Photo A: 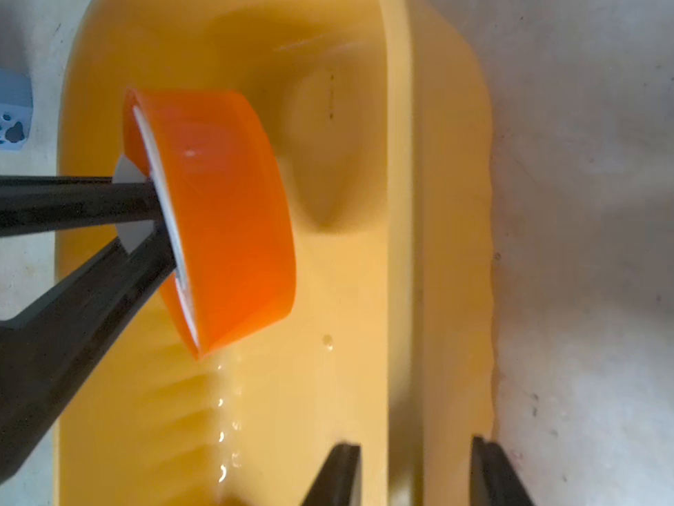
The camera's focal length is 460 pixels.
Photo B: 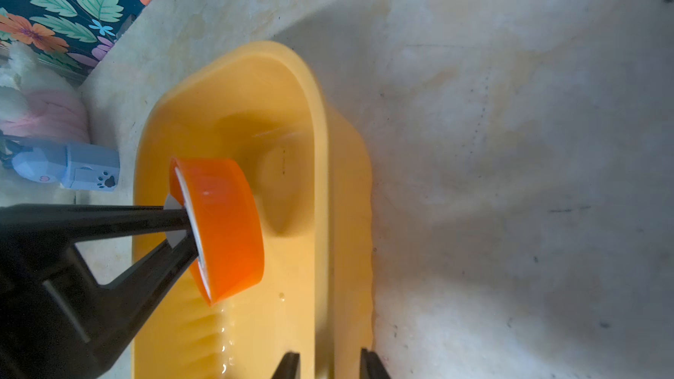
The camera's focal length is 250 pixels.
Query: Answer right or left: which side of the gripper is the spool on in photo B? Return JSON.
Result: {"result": "left"}
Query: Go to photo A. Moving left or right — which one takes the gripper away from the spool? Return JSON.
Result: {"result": "right"}
